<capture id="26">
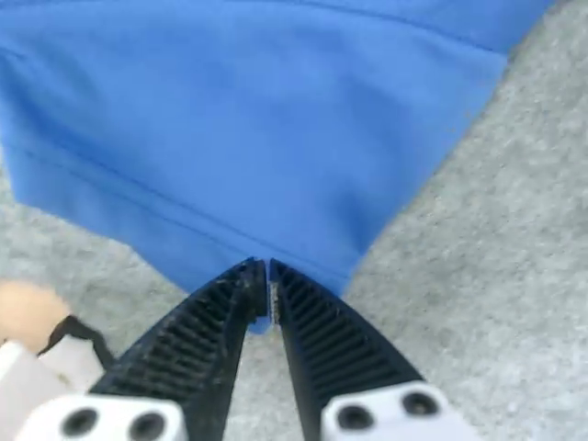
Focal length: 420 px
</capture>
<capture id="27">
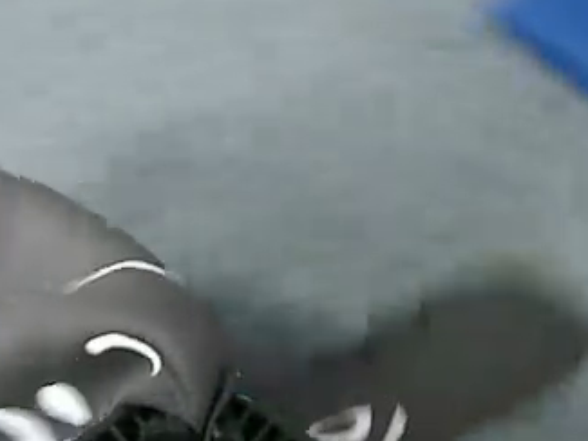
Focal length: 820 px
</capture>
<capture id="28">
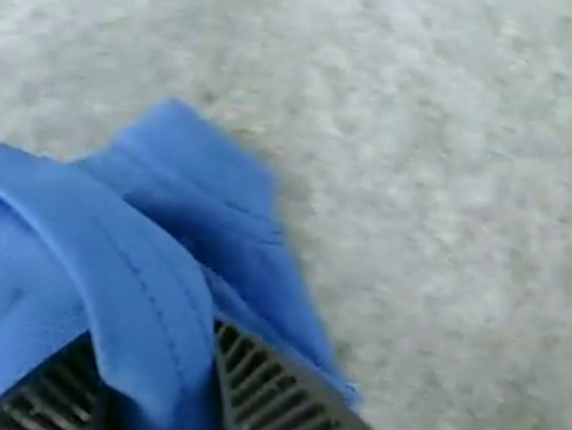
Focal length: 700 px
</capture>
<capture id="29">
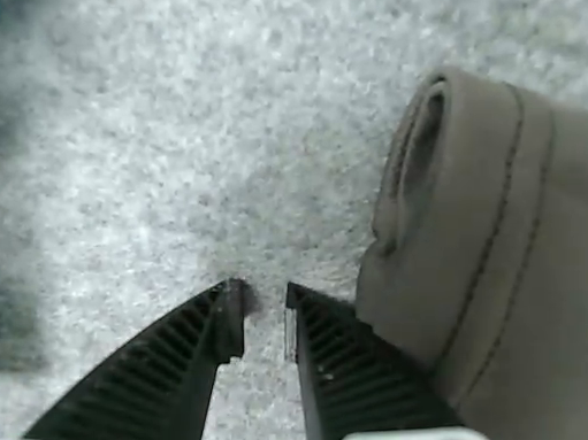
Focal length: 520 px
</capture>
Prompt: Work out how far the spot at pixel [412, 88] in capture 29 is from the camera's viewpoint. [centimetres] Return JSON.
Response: {"estimate_cm": 10.3}

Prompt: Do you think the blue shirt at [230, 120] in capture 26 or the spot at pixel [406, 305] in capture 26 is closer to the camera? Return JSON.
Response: {"estimate": "blue shirt at [230, 120] in capture 26"}

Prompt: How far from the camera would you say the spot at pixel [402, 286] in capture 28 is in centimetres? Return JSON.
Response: {"estimate_cm": 25.9}

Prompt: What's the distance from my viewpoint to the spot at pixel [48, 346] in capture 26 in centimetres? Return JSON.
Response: {"estimate_cm": 14.8}

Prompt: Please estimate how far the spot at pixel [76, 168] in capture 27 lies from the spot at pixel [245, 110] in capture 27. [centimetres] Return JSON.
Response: {"estimate_cm": 8.1}

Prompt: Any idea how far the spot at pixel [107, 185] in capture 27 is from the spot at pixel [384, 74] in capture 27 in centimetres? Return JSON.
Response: {"estimate_cm": 13.7}

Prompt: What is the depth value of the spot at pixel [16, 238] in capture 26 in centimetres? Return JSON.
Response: {"estimate_cm": 13.6}

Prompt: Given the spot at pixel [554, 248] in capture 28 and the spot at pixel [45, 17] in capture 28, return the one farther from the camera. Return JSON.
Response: {"estimate": "spot at pixel [554, 248] in capture 28"}

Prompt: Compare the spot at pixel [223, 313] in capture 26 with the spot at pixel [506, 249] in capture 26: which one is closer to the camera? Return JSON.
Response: {"estimate": "spot at pixel [223, 313] in capture 26"}

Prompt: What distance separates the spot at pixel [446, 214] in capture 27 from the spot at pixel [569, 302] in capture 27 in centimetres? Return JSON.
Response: {"estimate_cm": 6.1}

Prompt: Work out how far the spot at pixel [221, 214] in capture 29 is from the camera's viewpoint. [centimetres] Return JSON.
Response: {"estimate_cm": 11.2}

